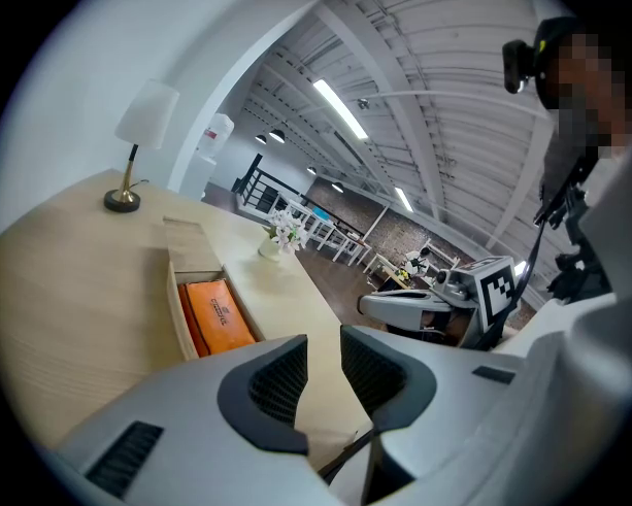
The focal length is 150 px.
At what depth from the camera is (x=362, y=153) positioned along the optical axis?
3258 millimetres

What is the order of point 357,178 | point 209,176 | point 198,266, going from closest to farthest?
point 198,266, point 209,176, point 357,178

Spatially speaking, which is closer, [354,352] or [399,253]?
[354,352]

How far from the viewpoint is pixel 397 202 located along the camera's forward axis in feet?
14.47

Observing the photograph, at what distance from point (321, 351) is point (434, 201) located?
3.95m

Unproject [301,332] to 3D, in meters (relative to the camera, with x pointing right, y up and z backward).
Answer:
(-0.040, -0.216, -0.394)

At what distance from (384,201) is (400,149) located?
220.6cm

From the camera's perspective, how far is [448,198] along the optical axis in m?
2.76

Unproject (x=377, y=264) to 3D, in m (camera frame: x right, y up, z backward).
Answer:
(1.872, -0.345, -4.487)

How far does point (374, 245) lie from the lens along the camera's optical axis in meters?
4.69

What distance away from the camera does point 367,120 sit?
2.27 meters

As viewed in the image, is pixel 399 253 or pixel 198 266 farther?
pixel 399 253

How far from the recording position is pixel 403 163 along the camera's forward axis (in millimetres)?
2820

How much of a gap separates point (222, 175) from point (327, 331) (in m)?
5.55

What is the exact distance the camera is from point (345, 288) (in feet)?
9.42

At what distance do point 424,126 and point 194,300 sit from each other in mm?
2840

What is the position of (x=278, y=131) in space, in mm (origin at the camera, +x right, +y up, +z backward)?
(-1003, 3214, -3448)

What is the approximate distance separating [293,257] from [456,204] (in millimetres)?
4004

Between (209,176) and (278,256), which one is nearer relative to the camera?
(278,256)

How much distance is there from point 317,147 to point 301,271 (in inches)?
196.45

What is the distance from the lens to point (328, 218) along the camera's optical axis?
139.00 inches

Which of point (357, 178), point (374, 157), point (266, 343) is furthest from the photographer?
point (357, 178)

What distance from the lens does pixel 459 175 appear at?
76.23 inches
